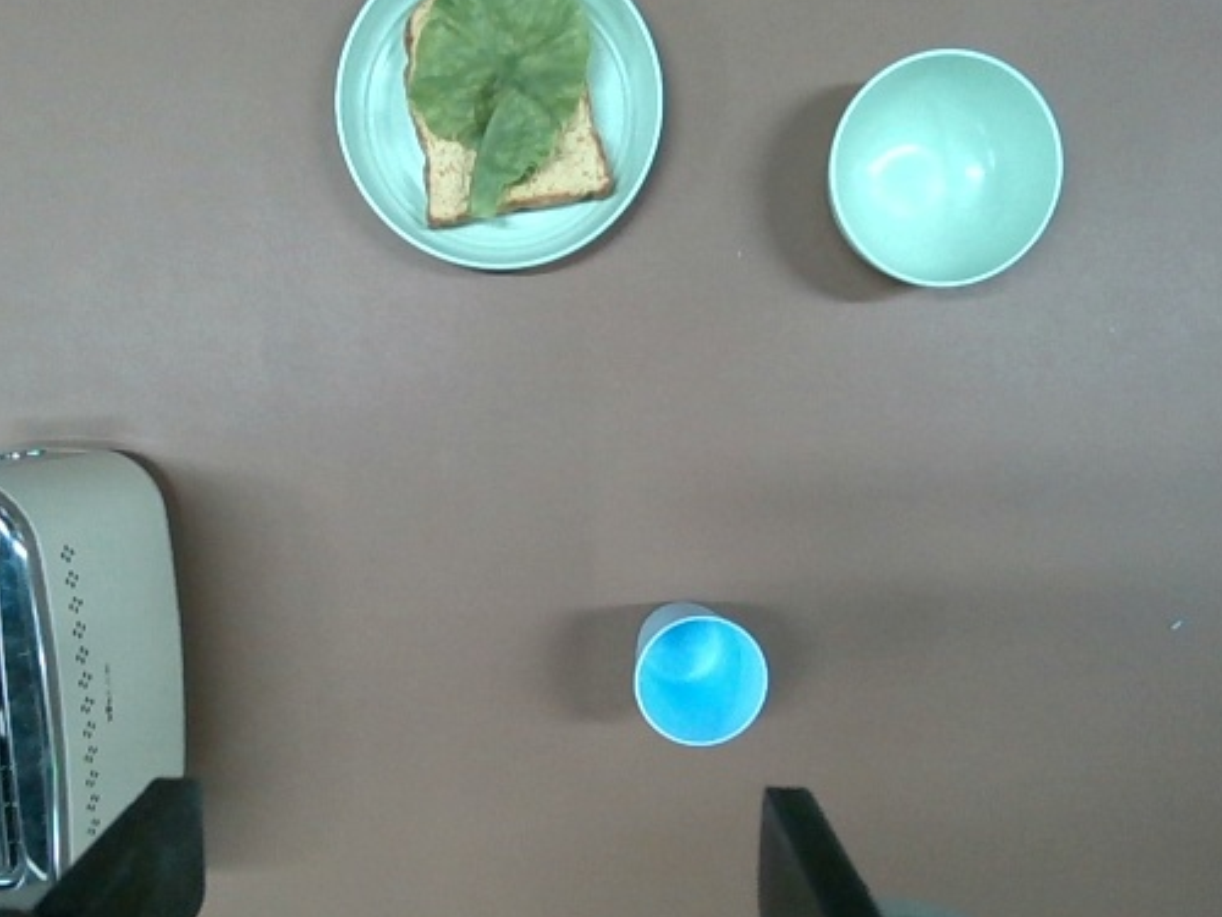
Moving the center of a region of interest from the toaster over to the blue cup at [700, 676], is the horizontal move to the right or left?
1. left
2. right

2

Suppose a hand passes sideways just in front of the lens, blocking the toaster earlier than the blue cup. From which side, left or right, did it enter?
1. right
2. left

2

